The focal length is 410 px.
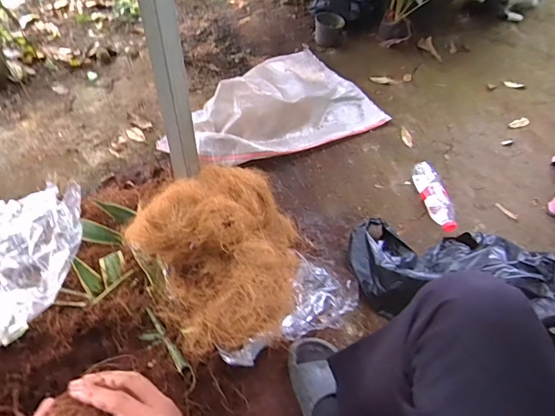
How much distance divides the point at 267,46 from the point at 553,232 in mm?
1246

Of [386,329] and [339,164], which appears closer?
[386,329]

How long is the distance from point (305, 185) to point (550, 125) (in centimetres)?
92.7

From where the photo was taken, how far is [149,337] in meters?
0.819

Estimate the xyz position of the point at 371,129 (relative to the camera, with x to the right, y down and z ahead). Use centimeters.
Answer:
(30.8, -25.7, 137.5)

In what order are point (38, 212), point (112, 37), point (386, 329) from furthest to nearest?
point (112, 37) → point (38, 212) → point (386, 329)

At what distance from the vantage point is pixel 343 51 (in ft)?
5.810

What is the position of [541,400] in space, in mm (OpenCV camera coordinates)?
(252, 184, 412)

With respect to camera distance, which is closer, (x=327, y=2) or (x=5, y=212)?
(x=5, y=212)

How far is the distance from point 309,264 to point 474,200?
55.7 centimetres

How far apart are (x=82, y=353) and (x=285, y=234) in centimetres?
51.8

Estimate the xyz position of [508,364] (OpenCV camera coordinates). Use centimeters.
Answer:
(22.5, 15.3, 41.7)

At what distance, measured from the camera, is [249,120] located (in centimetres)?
122.9

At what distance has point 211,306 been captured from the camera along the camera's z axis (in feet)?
2.585

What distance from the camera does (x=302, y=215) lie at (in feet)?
3.712

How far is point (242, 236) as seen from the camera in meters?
0.828

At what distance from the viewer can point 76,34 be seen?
5.544 feet

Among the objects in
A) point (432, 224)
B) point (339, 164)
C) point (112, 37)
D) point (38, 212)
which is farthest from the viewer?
point (112, 37)

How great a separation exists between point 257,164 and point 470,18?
55.65 inches

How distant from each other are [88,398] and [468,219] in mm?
1105

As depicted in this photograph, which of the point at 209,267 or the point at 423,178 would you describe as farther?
the point at 423,178

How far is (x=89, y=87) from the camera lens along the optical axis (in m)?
1.454

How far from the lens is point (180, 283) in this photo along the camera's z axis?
850 millimetres
